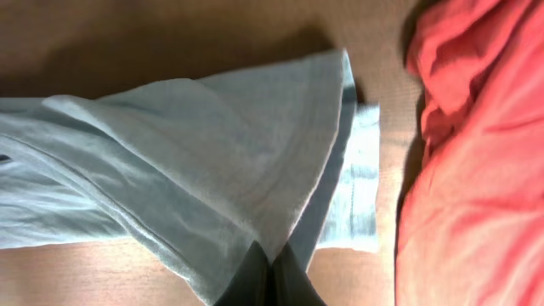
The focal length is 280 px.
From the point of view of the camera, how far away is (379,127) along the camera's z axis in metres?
0.214

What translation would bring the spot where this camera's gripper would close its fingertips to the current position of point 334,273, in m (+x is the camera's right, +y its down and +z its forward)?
(0.066, 0.089, 0.185)

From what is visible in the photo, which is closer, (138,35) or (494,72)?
(494,72)

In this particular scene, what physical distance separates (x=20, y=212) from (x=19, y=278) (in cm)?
13.7

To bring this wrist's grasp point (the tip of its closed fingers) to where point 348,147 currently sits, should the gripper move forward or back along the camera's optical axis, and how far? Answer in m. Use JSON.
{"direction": "forward", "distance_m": 0.120}

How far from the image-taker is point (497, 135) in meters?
0.196

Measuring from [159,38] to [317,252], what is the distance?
9.44 inches

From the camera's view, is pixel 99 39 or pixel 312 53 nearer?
pixel 312 53

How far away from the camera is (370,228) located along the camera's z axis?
0.748 feet

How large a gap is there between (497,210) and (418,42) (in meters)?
0.153

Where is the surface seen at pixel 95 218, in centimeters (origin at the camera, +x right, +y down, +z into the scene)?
(-18.4, 7.0, 28.9)

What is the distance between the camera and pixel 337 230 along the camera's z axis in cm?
23.0

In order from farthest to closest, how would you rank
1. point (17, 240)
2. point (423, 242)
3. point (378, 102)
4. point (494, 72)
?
point (17, 240), point (423, 242), point (378, 102), point (494, 72)

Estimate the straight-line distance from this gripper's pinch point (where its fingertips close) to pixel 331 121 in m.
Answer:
0.124

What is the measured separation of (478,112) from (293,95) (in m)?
0.124

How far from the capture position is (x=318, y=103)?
20.0cm

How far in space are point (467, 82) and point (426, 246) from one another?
147 mm

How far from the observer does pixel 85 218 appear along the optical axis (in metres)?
0.290

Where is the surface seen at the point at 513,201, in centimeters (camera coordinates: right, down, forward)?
(19.3, 3.9, 21.6)

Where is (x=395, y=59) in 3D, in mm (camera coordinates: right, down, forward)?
(91, -68, 199)

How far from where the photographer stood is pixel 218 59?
0.718 ft

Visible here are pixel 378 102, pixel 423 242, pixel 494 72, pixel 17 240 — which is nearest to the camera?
pixel 494 72

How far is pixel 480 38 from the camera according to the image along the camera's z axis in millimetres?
168

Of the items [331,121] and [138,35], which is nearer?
[331,121]

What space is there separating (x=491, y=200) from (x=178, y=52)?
10.99 inches

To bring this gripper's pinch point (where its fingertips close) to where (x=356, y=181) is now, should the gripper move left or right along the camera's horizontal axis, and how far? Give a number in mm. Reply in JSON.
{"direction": "right", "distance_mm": 71}

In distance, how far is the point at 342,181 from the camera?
0.222 metres
